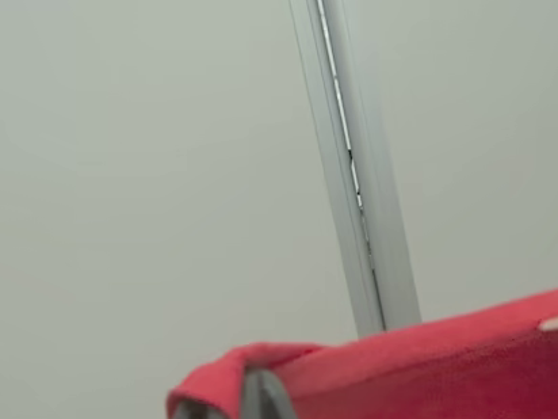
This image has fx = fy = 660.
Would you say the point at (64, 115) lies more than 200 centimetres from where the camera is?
No

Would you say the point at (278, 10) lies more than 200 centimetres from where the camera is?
No

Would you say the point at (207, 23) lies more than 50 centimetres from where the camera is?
Yes

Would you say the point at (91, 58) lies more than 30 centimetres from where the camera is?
Yes

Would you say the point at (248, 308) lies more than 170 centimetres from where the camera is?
No

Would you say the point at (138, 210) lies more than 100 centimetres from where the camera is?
No

